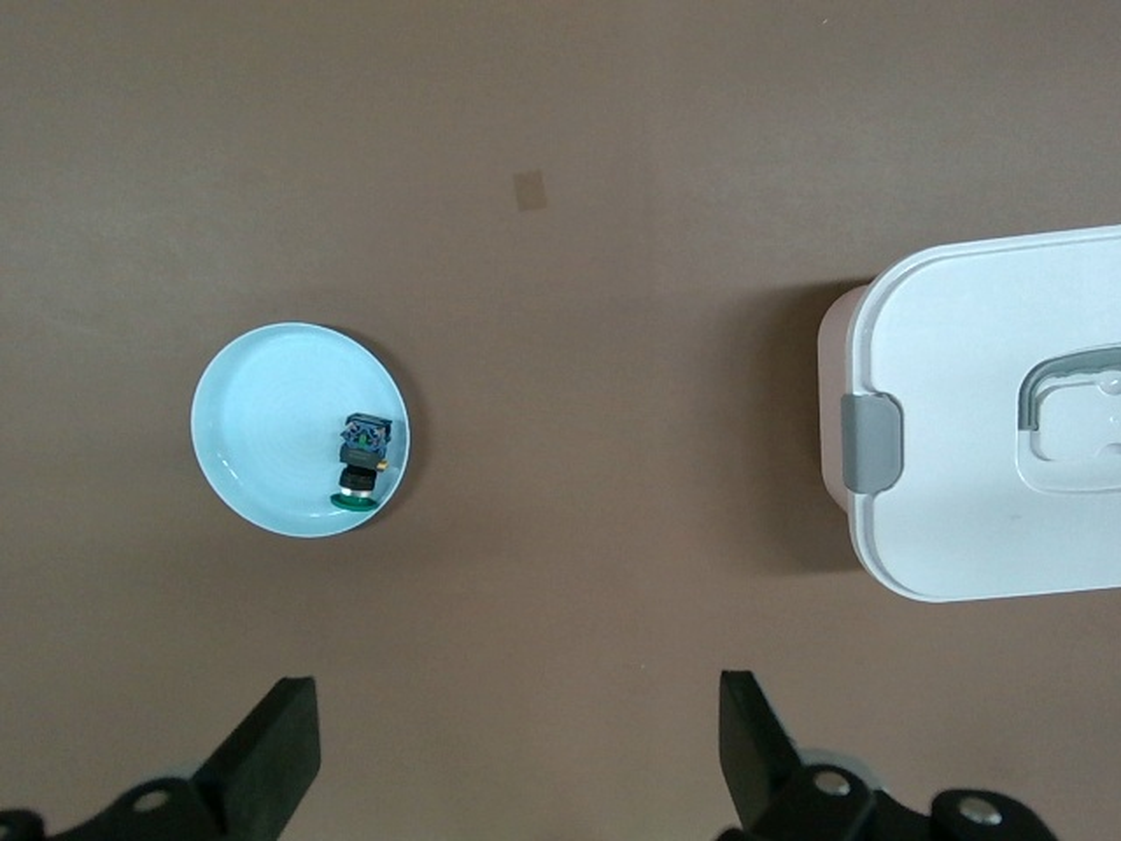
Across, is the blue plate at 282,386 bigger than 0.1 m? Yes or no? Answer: yes
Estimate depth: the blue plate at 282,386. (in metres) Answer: roughly 0.579 m
